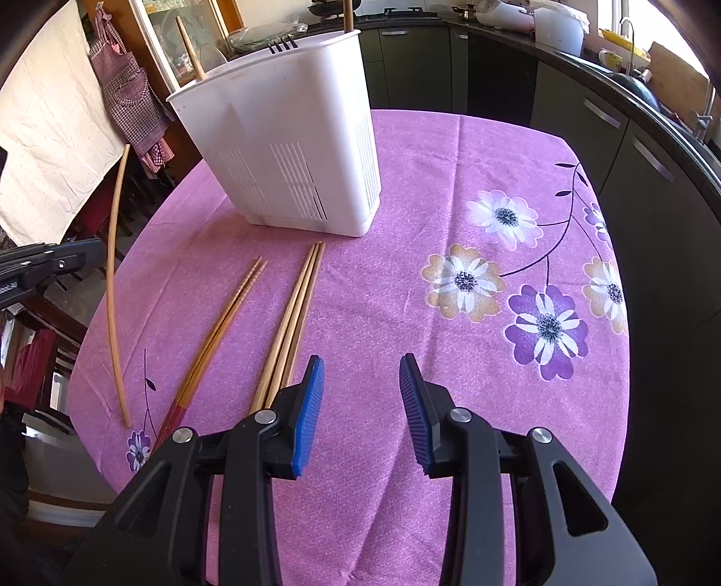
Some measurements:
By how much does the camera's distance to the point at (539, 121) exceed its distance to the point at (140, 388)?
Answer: About 16.8 inches
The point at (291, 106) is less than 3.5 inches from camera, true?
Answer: Nope
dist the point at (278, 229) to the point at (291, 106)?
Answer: About 5.5 inches
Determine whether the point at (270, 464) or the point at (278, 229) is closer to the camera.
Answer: The point at (270, 464)
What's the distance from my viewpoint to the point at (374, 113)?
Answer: About 14.0 inches
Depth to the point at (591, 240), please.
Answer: About 7.4 inches
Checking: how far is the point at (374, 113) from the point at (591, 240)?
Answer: About 13.4 inches
